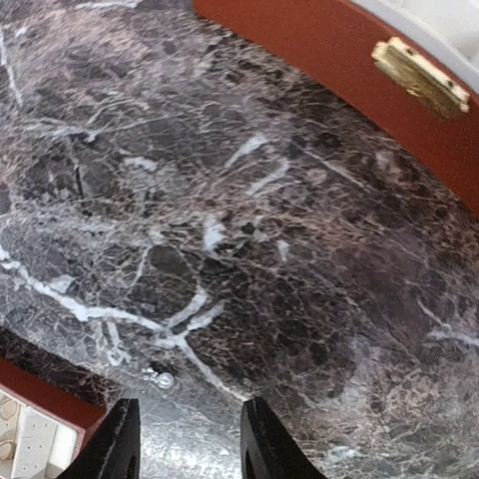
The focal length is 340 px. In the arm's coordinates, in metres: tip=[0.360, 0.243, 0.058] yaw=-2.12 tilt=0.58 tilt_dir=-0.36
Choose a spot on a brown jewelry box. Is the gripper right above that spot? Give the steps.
Brown jewelry box: pixel (328, 37)
Spot straight below the gripper: (204, 373)
Offset right in the image ≈ 0.055 m
Offset up in the image ≈ 0.134 m
Image right, in the arm's axes = (cos(yaw), sin(yaw)) = (cos(-2.12), sin(-2.12)) = (-0.522, -0.853)
Image up, in the arm's axes = (-sin(yaw), cos(yaw)) = (0.853, -0.522)
Move = offset right · image right + offset up · image up = 0.055 · (-0.522, -0.853) + 0.134 · (0.853, -0.522) = (0.086, -0.117) m
Goal = tip + move = (0.360, 0.243) + (0.086, -0.117) = (0.446, 0.126) m
Length of the move = √(0.086² + (-0.117)²) = 0.145 m
Lined up (within 0.02 m)? 0.145 ≥ 0.02, so no
